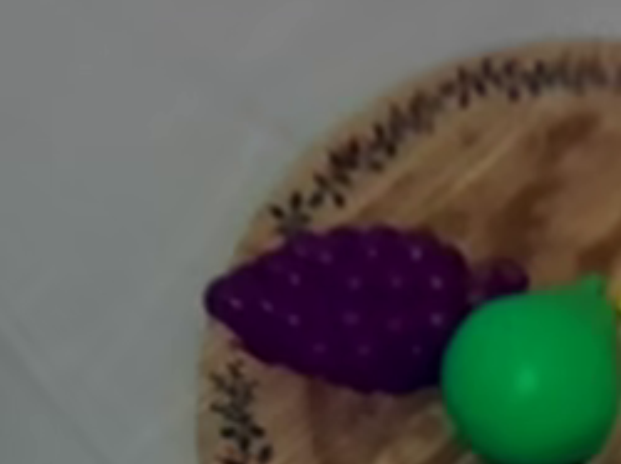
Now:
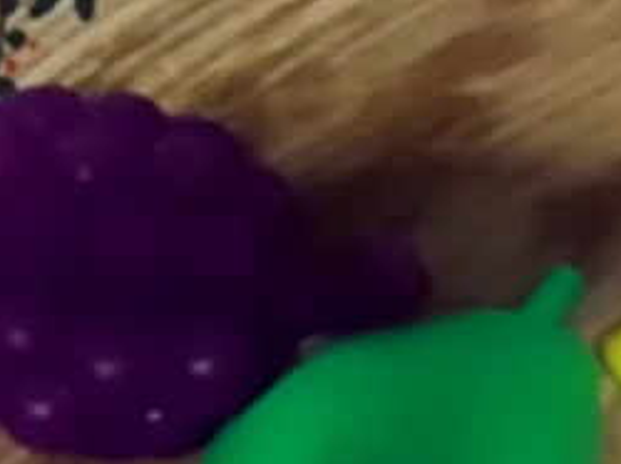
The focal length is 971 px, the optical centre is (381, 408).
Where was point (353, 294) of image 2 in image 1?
[495, 285]
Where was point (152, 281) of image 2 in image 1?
[409, 287]
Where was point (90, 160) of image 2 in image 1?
[372, 245]
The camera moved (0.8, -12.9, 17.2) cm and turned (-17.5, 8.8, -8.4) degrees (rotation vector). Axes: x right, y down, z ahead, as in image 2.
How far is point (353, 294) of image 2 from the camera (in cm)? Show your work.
In image 1: (495, 285)
Lens distortion: small
Without the rotation = (495, 285) rotated by (17.5, -8.8, 8.4) degrees = (389, -27)
Shift in y = -27 - 294 = -321 px
Pixels from centre = -27 - 408 = -435 px
Depth = (focal length * move down - pixels from centre * move ahead) / shift = (971 * (-12.9) - (-435) * 17.2) / (-321) = (-12525.9 - (-7482)) / (-321) = -5043.9 / (-321) = 15.7 cm
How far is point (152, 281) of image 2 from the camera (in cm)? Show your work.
In image 1: (409, 287)
Lens distortion: small
Without the rotation = (409, 287) rotated by (17.5, -8.8, 8.4) degrees = (297, -43)
Shift in y = -43 - 281 = -324 px
Pixels from centre = -43 - 408 = -451 px
Depth = (focal length * move down - pixels from centre * move ahead) / shift = (971 * (-12.9) - (-451) * 17.2) / (-324) = (-12525.9 - (-7757.2)) / (-324) = -4768.7 / (-324) = 14.7 cm
